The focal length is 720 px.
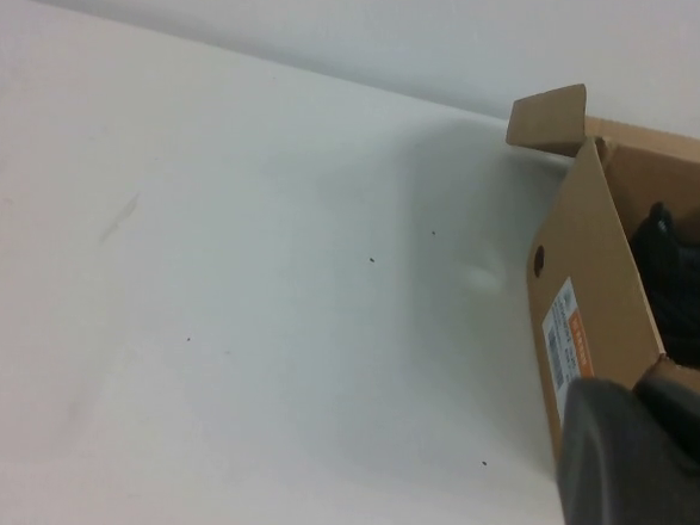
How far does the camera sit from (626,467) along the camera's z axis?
0.268 feet

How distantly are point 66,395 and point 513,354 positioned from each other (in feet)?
0.98

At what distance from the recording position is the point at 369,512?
1.327ft

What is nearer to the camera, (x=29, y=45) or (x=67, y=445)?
(x=67, y=445)

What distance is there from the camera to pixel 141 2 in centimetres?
75.4

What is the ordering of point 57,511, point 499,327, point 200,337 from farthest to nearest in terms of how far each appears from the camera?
point 499,327 > point 200,337 > point 57,511

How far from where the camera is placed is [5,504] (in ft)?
1.20

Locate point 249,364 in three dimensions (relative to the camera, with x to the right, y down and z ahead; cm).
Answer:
(-6.4, 6.6, 46.2)

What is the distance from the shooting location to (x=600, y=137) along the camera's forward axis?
1.704ft

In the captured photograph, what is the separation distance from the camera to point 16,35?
2.257ft

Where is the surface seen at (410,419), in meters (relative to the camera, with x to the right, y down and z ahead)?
(0.039, 0.100, 0.458)

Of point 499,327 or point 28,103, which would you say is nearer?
point 499,327

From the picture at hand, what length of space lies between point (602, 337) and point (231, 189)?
0.31 m

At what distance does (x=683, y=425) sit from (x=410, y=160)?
59.7 cm

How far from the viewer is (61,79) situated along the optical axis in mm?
651

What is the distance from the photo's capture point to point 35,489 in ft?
1.23

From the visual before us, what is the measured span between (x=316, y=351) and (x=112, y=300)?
0.14m

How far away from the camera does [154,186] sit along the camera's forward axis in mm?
570

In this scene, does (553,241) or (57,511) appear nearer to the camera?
(57,511)

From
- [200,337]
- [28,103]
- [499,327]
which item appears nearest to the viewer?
[200,337]

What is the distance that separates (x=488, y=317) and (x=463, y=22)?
33.4cm

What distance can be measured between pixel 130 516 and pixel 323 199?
1.015 ft

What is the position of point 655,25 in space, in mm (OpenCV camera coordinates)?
(291, -225, 703)
